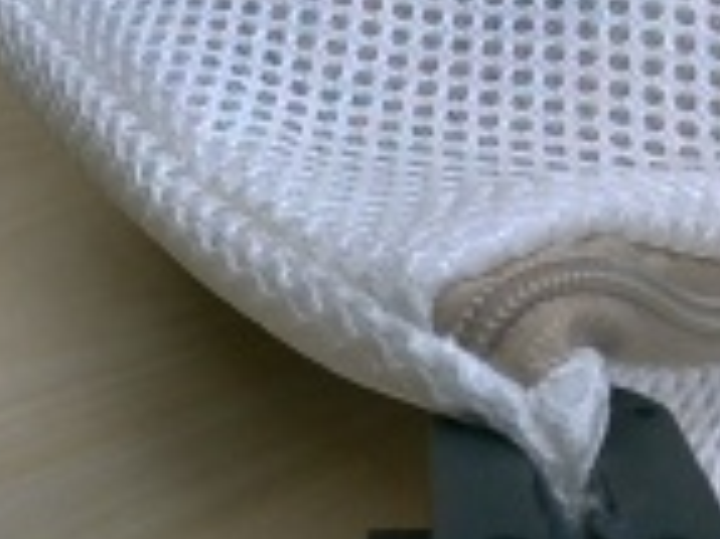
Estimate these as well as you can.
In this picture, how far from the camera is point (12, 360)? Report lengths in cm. 21 centimeters
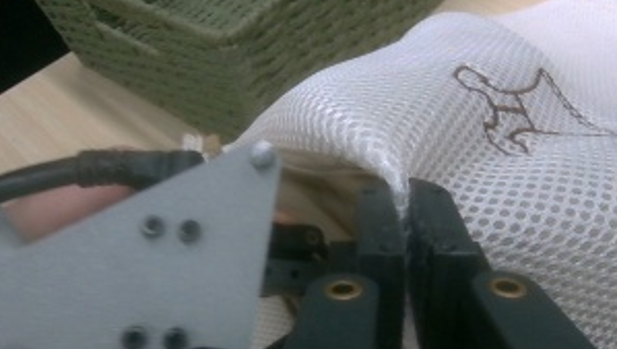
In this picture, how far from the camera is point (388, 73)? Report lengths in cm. 17 centimeters
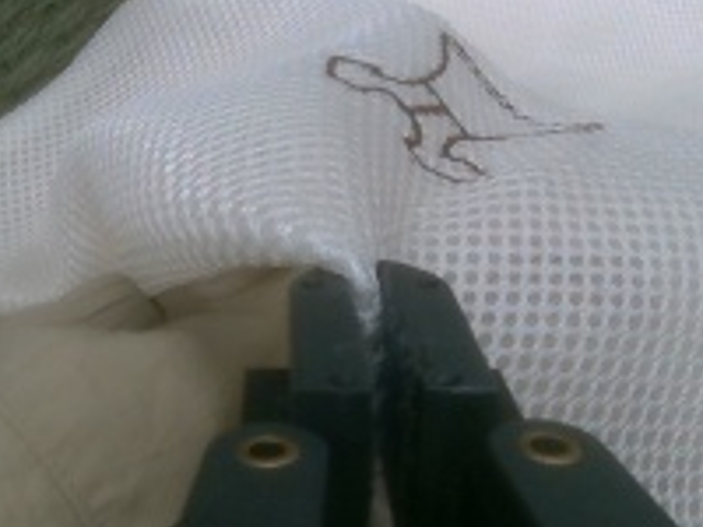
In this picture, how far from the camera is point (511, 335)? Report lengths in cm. 13 centimeters
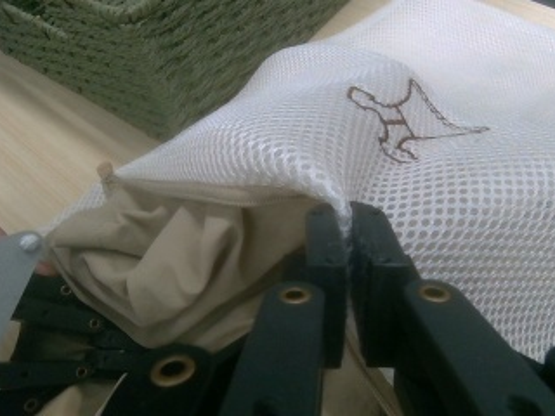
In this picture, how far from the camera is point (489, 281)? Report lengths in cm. 13 centimeters
